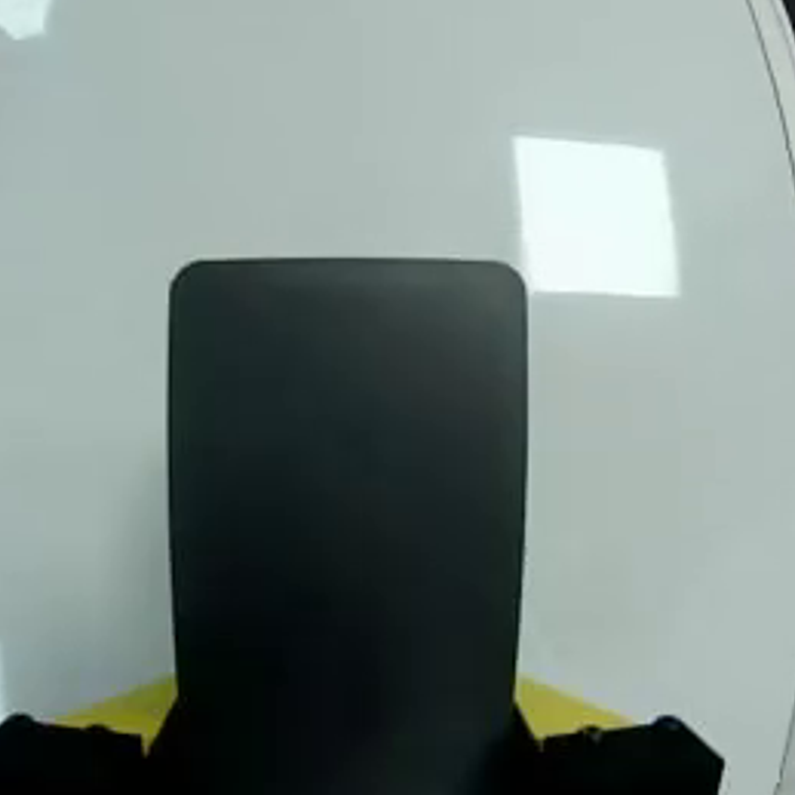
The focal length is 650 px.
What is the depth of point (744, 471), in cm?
15.7
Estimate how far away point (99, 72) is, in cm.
17.3
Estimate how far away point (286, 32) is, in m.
0.17
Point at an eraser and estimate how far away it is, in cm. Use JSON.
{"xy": [342, 560], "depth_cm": 8.7}
